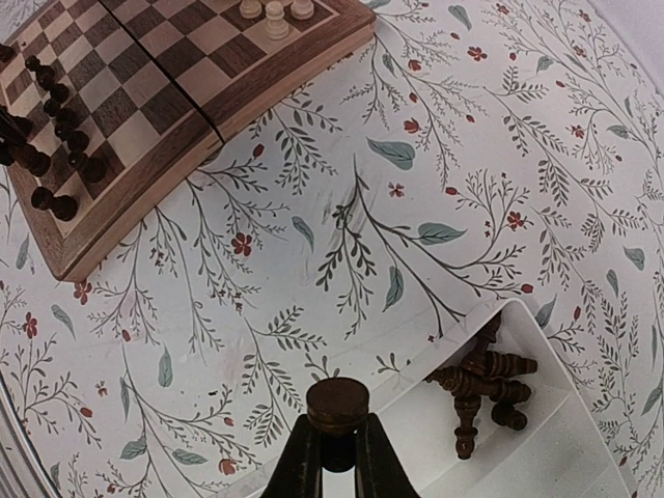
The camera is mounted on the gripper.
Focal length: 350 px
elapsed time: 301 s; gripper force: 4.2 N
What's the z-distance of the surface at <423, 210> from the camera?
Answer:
about 22.0 cm
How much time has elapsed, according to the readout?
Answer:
301 s
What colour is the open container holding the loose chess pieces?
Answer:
White
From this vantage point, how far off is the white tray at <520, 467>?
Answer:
about 19.1 cm
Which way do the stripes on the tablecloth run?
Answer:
It has no stripes; it's a floral pattern.
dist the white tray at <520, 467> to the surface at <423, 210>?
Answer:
about 19.5 cm
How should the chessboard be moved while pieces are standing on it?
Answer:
Keep it level and move it slowly so the pieces don't topple or slide off.
